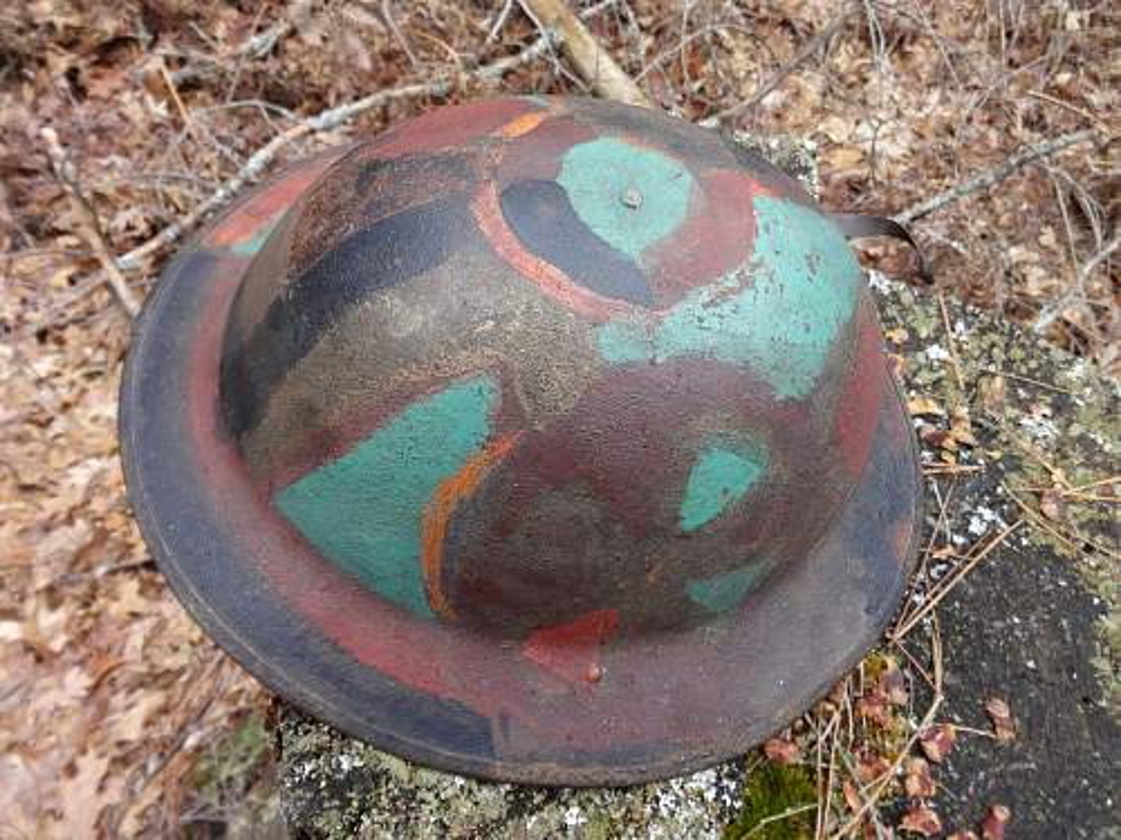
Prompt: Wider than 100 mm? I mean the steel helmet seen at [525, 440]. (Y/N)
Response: Y

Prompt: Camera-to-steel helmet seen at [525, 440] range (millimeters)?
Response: 428 mm

